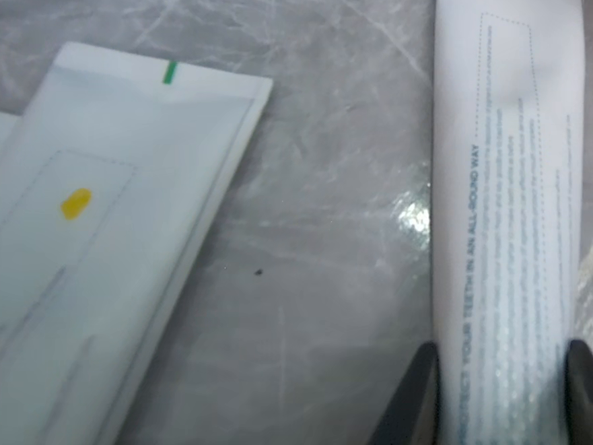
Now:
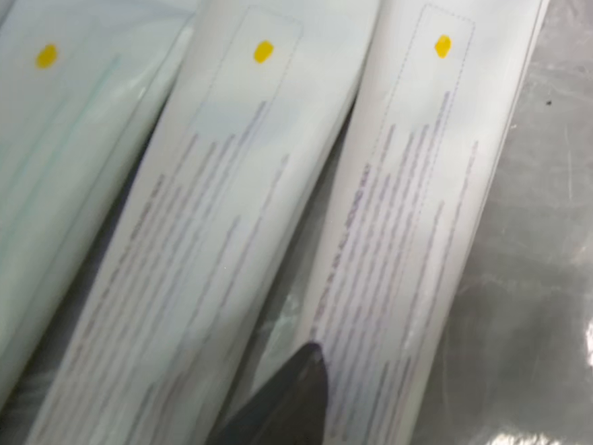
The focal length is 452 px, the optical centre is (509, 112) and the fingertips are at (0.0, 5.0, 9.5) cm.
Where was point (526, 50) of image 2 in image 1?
[207, 193]
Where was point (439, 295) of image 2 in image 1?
out of view
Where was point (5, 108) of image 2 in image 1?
out of view
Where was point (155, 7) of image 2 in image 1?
out of view
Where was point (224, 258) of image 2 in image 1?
out of view
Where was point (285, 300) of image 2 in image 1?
out of view
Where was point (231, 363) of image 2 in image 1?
out of view
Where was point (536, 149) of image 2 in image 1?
[234, 341]
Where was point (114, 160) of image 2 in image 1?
out of view
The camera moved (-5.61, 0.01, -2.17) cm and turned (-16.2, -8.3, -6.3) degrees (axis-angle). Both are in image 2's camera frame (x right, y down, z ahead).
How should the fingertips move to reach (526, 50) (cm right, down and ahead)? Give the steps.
Match in image 1: (207, 193)
Lens distortion: small
Corrected for the turn = (207, 193) rotated by (16.2, 8.3, 6.3) degrees = (294, 35)
Shift in x = 294 - 526 = -232 px
Pixels from centre = 294 - 509 = -215 px
Depth = (focal length × move right - pixels from centre × move ahead) / shift = (452 × (-5.61) - (-215) × (-2.17)) / (-232) = (-2535.72 - 466.55) / (-232) = -3002.27 / (-232) = 12.9 cm
Right of the camera = (x - centre x) × depth / focal length = (526 - 509) × 12.9 / 452 = 0.5 cm
Down from the camera = (y - centre y) × depth / focal length = (50 - 112) × 12.9 / 452 = -1.8 cm
From the fingertips = (right, down, depth) - fingertips = (0.5, -1.8, 12.9) - (0.0, 5.0, 9.5) = (0.5, -6.8, 3.4) cm
Would closing now pinch that exact spot? no
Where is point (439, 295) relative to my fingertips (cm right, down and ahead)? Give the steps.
Match in image 1: out of view, so can't triangulate
Estimated depth ≈ 12.4 cm
Right of the camera ≈ -1.9 cm
Down from the camera ≈ 4.7 cm
From the fingertips = (right, down, depth) - fingertips = (-1.9, 4.7, 12.4) - (0.0, 5.0, 9.5) = (-1.9, -0.3, 2.9) cm
Would closing now pinch that exact spot? no
